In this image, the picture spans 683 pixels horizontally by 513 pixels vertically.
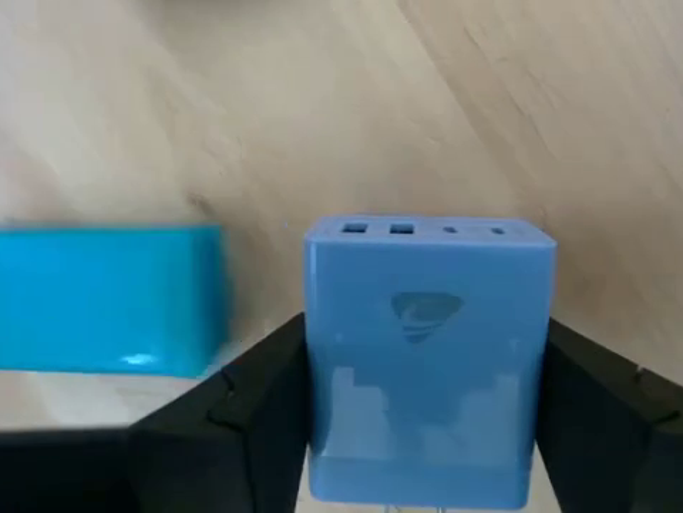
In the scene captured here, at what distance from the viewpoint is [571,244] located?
0.345ft

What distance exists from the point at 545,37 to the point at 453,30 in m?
0.020

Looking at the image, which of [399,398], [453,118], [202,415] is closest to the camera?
[202,415]

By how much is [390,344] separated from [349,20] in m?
0.073

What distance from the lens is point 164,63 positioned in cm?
11.5

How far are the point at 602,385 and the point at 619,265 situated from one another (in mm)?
49

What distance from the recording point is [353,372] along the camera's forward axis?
0.274 feet

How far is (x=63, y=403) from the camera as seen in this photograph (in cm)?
14.3

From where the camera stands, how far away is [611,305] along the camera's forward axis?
0.106 metres

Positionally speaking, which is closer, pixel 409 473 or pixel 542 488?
pixel 409 473

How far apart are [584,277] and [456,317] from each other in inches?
1.84

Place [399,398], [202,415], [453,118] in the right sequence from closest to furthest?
[202,415] < [399,398] < [453,118]

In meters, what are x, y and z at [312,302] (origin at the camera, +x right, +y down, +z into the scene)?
(-0.005, 0.008, 0.083)

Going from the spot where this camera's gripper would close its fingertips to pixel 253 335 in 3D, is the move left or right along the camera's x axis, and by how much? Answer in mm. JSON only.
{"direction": "left", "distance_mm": 42}

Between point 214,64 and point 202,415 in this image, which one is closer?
point 202,415

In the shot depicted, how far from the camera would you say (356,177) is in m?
0.112

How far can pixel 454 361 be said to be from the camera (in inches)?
3.18

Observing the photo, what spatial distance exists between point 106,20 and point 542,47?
0.103 metres

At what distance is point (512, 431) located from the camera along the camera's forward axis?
0.081 meters

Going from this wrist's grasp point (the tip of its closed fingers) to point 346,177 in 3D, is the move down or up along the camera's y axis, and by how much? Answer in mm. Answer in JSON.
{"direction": "up", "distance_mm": 37}

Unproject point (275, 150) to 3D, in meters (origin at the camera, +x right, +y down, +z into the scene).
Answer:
(-0.016, -0.026, 0.114)

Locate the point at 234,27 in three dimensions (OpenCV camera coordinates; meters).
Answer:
(-0.025, -0.054, 0.110)

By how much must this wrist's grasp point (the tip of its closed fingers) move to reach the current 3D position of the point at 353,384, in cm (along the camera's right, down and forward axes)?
(-1.7, 0.5, -2.4)

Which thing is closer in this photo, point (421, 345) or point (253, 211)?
point (421, 345)

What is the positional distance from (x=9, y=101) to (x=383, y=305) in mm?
114

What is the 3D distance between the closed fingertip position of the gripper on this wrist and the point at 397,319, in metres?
0.029

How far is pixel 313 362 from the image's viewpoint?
0.281 feet
